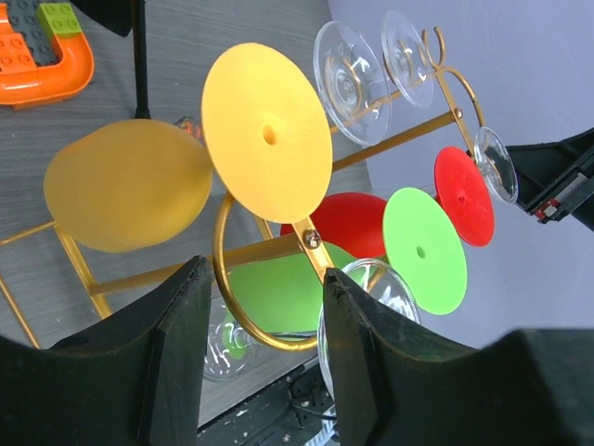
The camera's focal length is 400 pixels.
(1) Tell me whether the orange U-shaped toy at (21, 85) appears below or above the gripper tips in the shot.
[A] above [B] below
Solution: [A]
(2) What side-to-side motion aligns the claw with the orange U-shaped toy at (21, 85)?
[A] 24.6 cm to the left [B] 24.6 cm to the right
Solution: [A]
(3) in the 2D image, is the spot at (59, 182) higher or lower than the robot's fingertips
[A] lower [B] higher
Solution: [B]
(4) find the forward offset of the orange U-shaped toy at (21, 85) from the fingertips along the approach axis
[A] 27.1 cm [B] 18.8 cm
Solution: [A]
